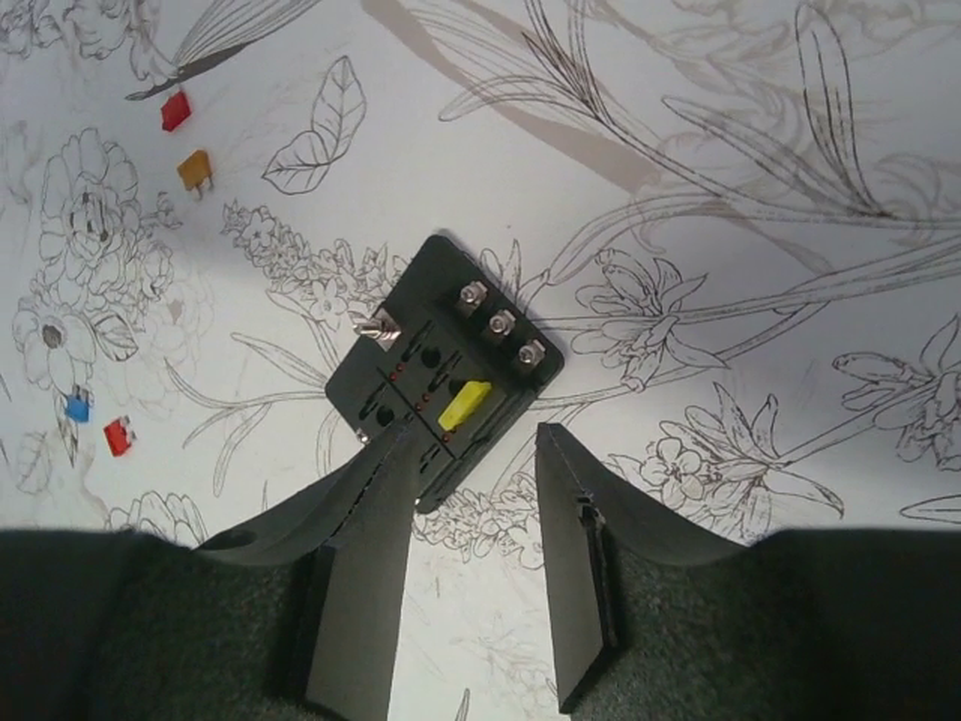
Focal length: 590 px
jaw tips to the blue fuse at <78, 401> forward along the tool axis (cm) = 12.7
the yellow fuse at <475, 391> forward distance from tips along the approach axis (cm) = 3.3
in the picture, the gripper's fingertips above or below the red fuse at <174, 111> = below
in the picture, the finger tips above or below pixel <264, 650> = above
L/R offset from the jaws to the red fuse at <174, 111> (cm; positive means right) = -15.2
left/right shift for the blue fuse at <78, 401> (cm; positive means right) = -24.1
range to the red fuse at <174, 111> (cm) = 29.6
